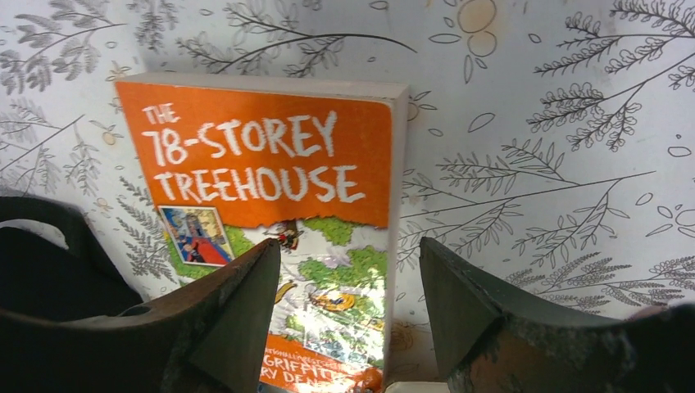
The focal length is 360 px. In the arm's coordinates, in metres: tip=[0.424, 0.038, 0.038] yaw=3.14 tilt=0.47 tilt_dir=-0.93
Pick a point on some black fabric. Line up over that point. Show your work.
Black fabric: pixel (61, 286)
Where the gripper would land: (352, 237)
Error right in the image ≈ -0.228 m
Error up in the image ≈ -0.091 m
Image right, in the arm's axes = (cos(yaw), sin(yaw)) = (cos(3.14), sin(3.14)) = (-1.000, 0.002)
Image up, in the arm's axes = (-sin(yaw), cos(yaw)) = (-0.002, -1.000)
Move = error right * image right + error up * image up = -0.228 * (-1.000, 0.002) + (-0.091) * (-0.002, -1.000) = (0.228, 0.091) m
New position = tip + move = (0.424, 0.038) + (0.228, 0.091) = (0.652, 0.129) m
Length of the move = sqrt(0.228^2 + 0.091^2) = 0.245 m
Lined up already (within 0.02 m)? 0.245 >= 0.02, so no
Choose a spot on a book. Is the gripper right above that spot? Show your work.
Book: pixel (271, 153)
Where the gripper would land: (352, 237)
Error right in the image ≈ -0.034 m
Error up in the image ≈ 0.036 m
Image right, in the arm's axes = (cos(yaw), sin(yaw)) = (cos(3.14), sin(3.14)) = (-1.000, 0.002)
Image up, in the arm's axes = (-sin(yaw), cos(yaw)) = (-0.002, -1.000)
Move = error right * image right + error up * image up = -0.034 * (-1.000, 0.002) + 0.036 * (-0.002, -1.000) = (0.034, -0.036) m
New position = tip + move = (0.424, 0.038) + (0.034, -0.036) = (0.458, 0.002) m
Length of the move = sqrt(0.034^2 + (-0.036)^2) = 0.050 m
Lined up (within 0.02 m)? 0.050 >= 0.02, so no
